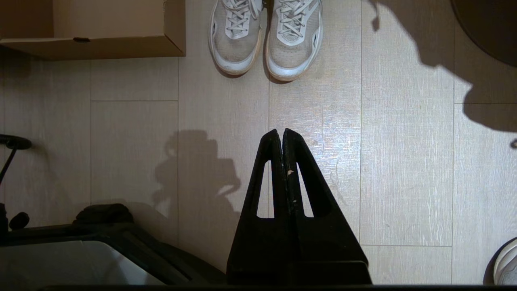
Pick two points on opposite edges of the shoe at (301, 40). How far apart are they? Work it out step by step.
Physical span ~ 11.3 cm
Endpoints: (267, 40), (321, 40)
Span in the image = 321 - 267 = 54 px
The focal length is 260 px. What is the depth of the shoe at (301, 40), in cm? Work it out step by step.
Distance from the camera = focal length * physical span / span in the image = 260 * 11.3 / 54 = 54.4 cm
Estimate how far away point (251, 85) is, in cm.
58.2
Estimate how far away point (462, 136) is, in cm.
57.1
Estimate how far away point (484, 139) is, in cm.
57.0
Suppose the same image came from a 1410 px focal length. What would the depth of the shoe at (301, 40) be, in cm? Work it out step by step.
Distance from the camera = focal length * physical span / span in the image = 1410 * 11.3 / 54 = 295.1 cm
